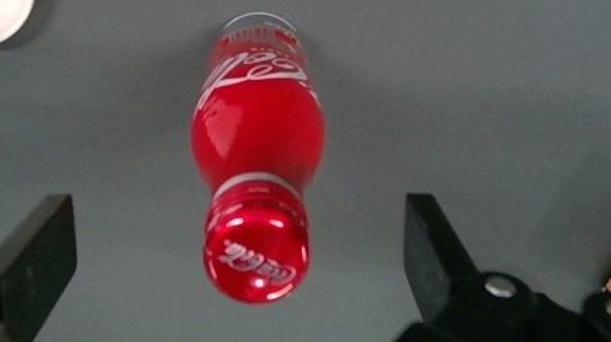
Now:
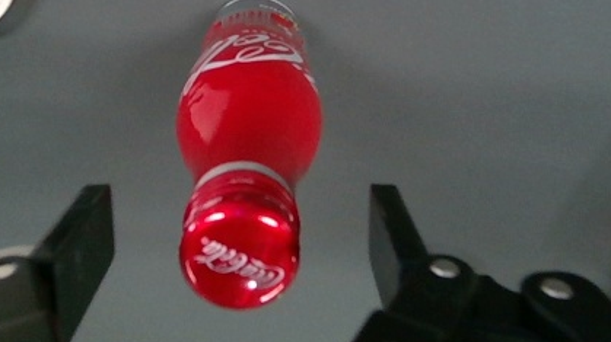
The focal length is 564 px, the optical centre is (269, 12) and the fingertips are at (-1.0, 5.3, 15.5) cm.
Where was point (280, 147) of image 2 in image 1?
[290, 159]
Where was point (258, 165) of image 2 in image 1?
[272, 175]
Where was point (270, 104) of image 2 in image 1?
[280, 119]
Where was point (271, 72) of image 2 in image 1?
[280, 89]
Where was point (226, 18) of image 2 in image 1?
[234, 34]
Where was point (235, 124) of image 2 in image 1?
[249, 138]
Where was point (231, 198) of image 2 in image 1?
[249, 205]
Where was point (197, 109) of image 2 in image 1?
[212, 123]
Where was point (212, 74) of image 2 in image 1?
[225, 91]
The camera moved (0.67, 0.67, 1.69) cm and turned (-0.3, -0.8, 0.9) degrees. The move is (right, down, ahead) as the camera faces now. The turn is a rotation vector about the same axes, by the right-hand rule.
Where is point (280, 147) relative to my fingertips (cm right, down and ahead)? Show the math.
Same point in image 1: (290, 159)
Lens distortion: small
Without the rotation = (290, 159) rotated by (0.3, 0.8, -0.9) degrees = (300, 156)
Parallax in x = 300 - 280 = 20 px
Pixels from centre = 300 - 269 = 31 px
Depth = (focal length * move right - pixels from centre * move ahead) / parallax = (564 * 0.67 - 31 * 1.69) / 20 = (377.88 - 52.39) / 20 = 325.49 / 20 = 16.3 cm
Right of the camera = (x - centre x) * depth / focal length = (280 - 269) * 16.3 / 564 = 0.3 cm
Down from the camera = (y - centre y) * depth / focal length = (147 - 12) * 16.3 / 564 = 3.9 cm
From the fingertips = (right, down, depth) - fingertips = (0.3, 3.9, 16.3) - (-1.0, 5.3, 15.5) = (1.3, -1.4, 0.8) cm
Would closing now pinch that exact spot? maybe
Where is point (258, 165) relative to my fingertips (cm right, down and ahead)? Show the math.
Same point in image 1: (272, 175)
Lens distortion: small
Without the rotation = (272, 175) rotated by (0.3, 0.8, -0.9) degrees = (282, 172)
Parallax in x = 282 - 258 = 24 px
Pixels from centre = 282 - 269 = 13 px
Depth = (focal length * move right - pixels from centre * move ahead) / parallax = (564 * 0.67 - 13 * 1.69) / 24 = (377.88 - 21.97) / 24 = 355.91 / 24 = 14.8 cm
Right of the camera = (x - centre x) * depth / focal length = (258 - 269) * 14.8 / 564 = -0.3 cm
Down from the camera = (y - centre y) * depth / focal length = (165 - 12) * 14.8 / 564 = 4.0 cm
From the fingertips = (right, down, depth) - fingertips = (-0.3, 4.0, 14.8) - (-1.0, 5.3, 15.5) = (0.7, -1.3, -0.7) cm
Would closing now pinch that exact spot? maybe
